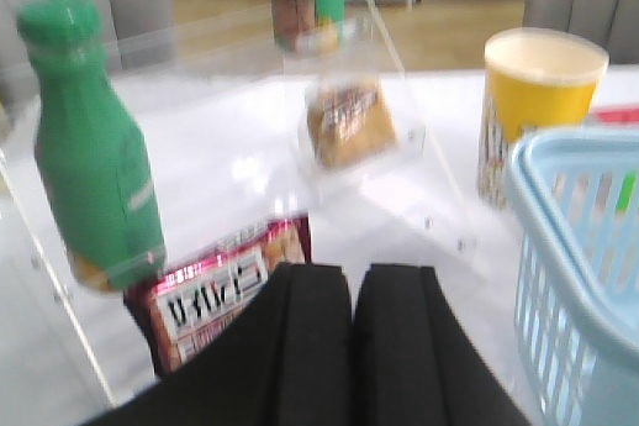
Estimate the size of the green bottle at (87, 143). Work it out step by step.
Actual size: about 19.1 cm
Endpoints: (42, 0), (132, 283)
Apparent size = sqrt((132 - 42)^2 + (283 - 0)^2) = 297 px
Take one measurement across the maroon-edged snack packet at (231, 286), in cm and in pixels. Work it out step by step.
Actual size: about 13.4 cm
Endpoints: (143, 333), (310, 245)
Apparent size = sqrt((310 - 143)^2 + (333 - 245)^2) = 189 px
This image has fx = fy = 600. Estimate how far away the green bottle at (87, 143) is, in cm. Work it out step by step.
Depth = focal length * actual size / apparent size = 600 * 19.1 / 297 = 38.6 cm
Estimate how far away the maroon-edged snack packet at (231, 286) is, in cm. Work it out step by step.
Depth = focal length * actual size / apparent size = 600 * 13.4 / 189 = 42.5 cm
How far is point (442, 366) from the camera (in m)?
0.084
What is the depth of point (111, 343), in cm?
52.0
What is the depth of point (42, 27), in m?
0.324
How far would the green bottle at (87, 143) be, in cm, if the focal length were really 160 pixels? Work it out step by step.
Depth = focal length * actual size / apparent size = 160 * 19.1 / 297 = 10.3 cm
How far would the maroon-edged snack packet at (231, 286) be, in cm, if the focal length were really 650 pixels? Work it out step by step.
Depth = focal length * actual size / apparent size = 650 * 13.4 / 189 = 46.1 cm
